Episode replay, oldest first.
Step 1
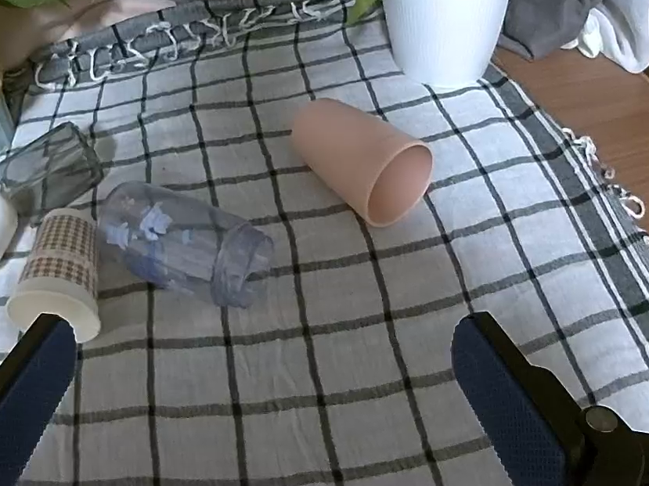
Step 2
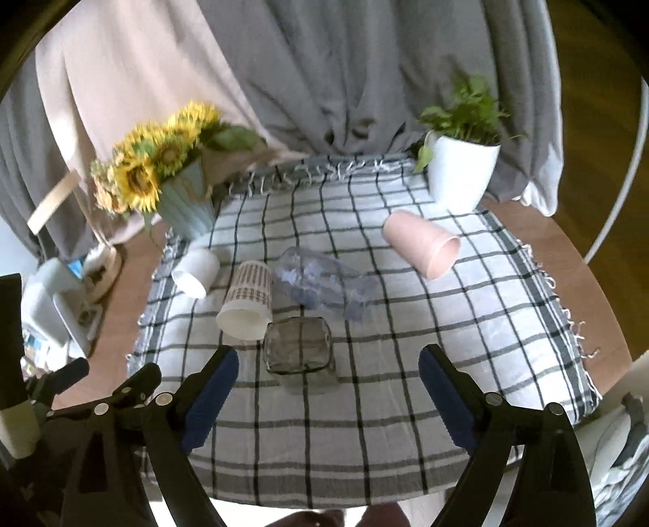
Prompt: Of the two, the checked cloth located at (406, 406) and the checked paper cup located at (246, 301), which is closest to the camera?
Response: the checked cloth

